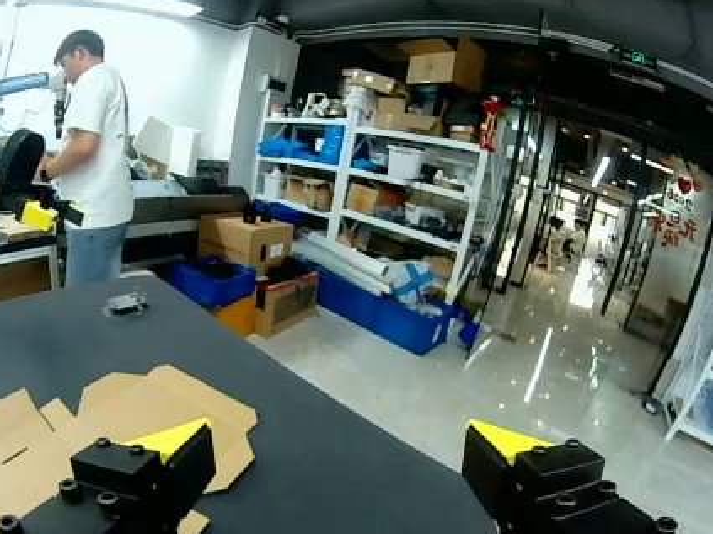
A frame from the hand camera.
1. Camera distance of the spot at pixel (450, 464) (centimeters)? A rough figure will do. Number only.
135
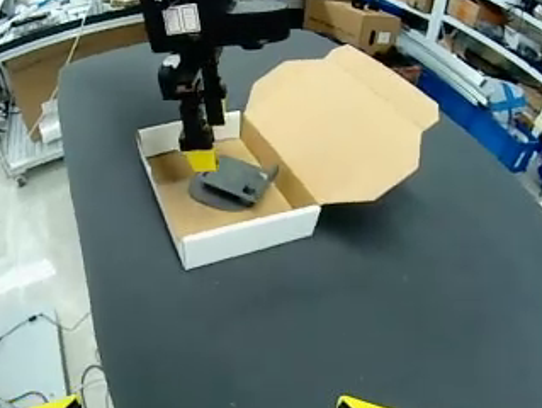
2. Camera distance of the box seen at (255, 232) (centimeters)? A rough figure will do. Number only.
34
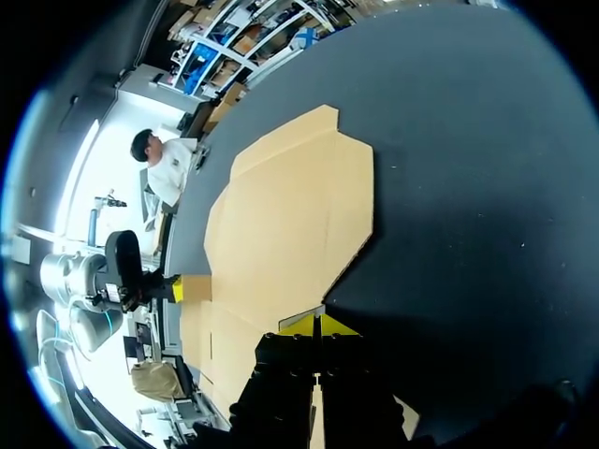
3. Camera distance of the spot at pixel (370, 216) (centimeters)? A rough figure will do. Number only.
11
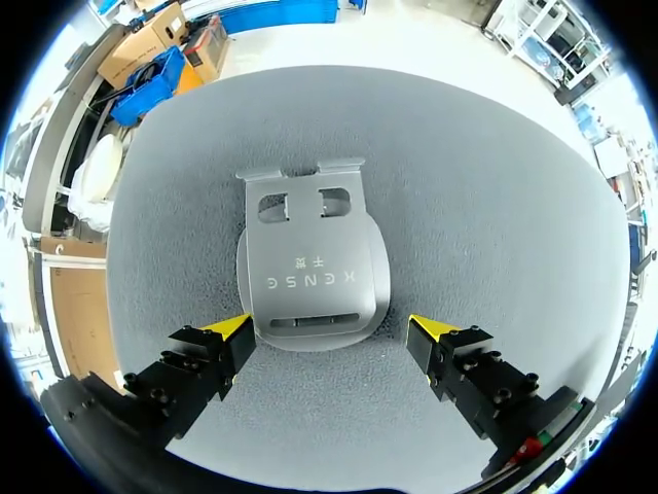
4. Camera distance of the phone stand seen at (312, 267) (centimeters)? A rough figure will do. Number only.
10
